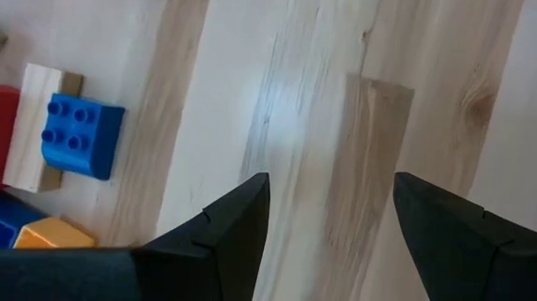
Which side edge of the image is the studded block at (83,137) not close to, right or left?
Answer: right
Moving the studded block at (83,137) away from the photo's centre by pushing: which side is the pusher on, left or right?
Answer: right
